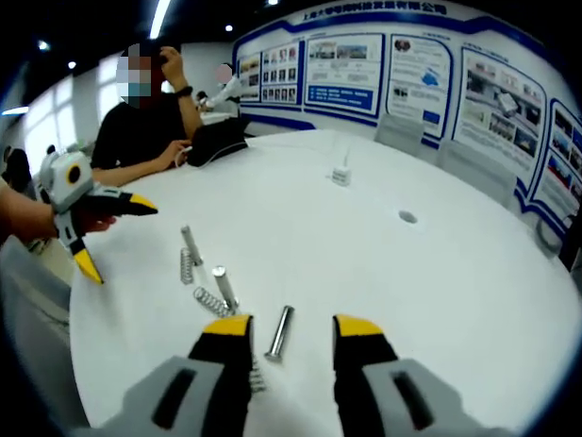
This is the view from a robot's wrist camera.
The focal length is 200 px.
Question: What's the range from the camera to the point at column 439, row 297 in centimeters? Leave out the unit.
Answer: 19.0

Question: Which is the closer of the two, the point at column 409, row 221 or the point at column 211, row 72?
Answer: point at column 409, row 221

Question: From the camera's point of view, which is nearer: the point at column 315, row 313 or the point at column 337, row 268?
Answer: point at column 315, row 313

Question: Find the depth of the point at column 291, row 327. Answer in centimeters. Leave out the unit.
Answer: 17.3

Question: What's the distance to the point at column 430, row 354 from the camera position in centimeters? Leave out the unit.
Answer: 13.2

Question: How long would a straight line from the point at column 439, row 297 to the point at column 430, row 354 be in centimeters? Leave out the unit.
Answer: 8.4

